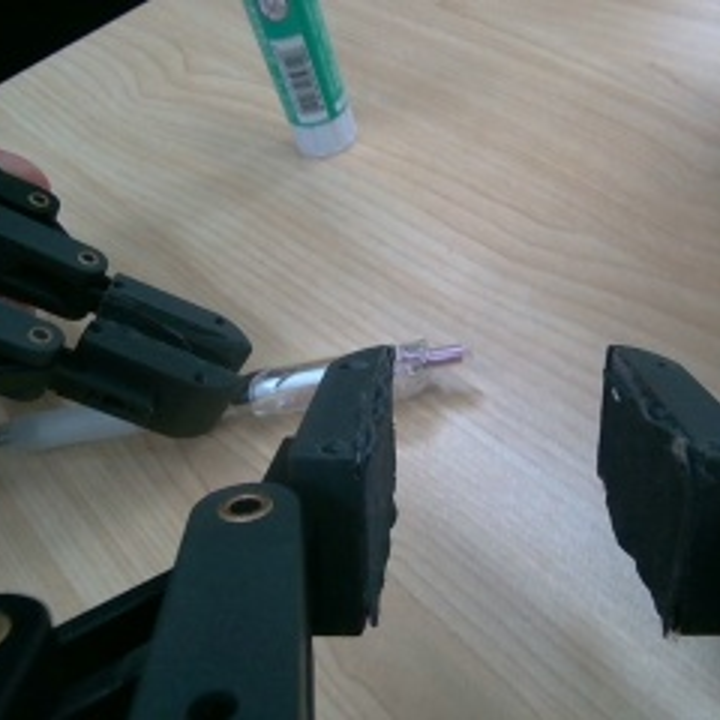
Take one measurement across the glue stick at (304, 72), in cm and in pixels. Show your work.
Physical size ≈ 2.4 cm
Endpoints: (275, 82), (338, 61)
Apparent size = √((338 - 275)² + (82 - 61)²) = 66 px
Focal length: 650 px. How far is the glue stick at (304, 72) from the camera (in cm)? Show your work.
Distance = focal length · physical size / apparent size = 650 · 2.4 / 66 = 23.6 cm
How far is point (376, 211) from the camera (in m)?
0.235
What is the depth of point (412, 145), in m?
0.255
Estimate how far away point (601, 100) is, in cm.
25.4
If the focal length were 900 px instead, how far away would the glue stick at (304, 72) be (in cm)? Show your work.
Distance = focal length · physical size / apparent size = 900 · 2.4 / 66 = 32.7 cm
